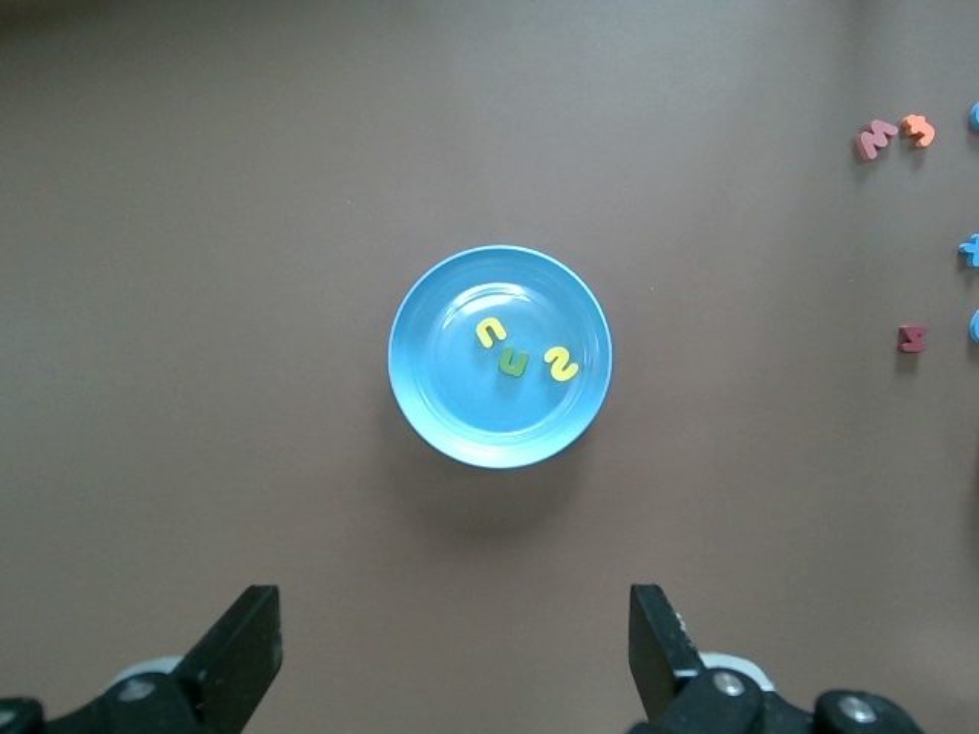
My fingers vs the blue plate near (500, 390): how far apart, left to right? 1.6 centimetres right
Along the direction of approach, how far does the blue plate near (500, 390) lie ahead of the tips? around 38.4 centimetres
